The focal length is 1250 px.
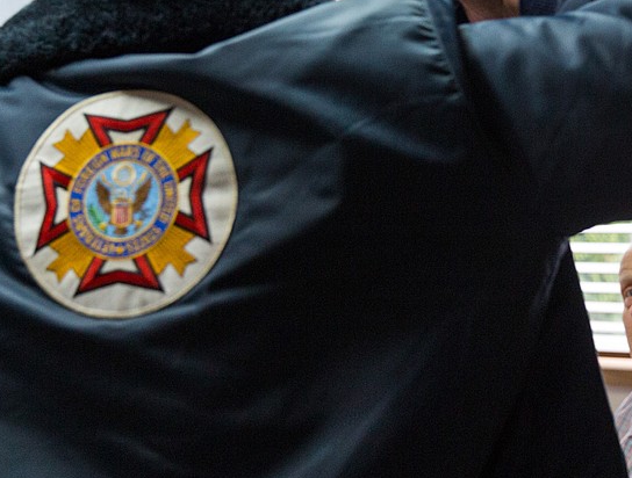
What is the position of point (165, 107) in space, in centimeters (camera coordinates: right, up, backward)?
(-10, 9, -84)

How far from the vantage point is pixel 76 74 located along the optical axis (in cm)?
86

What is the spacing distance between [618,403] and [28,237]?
3.25 metres

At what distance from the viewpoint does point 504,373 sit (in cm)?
83

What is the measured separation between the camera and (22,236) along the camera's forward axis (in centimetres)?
85

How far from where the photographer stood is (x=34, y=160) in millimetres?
856

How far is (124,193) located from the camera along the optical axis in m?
0.83

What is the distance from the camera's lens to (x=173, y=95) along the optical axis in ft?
2.75

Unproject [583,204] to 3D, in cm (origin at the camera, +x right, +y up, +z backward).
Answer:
(17, 2, -81)

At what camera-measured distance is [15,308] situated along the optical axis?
84 cm

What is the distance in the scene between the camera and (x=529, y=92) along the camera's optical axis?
791mm

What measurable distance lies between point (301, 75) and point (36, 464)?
318 millimetres

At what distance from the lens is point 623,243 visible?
4029 mm

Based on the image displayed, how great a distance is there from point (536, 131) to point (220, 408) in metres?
0.27

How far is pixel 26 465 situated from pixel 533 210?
1.25ft

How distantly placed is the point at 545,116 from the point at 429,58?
0.08 metres

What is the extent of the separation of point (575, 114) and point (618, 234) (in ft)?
11.0

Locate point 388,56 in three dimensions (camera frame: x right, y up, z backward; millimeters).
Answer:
(46, 117, -800)
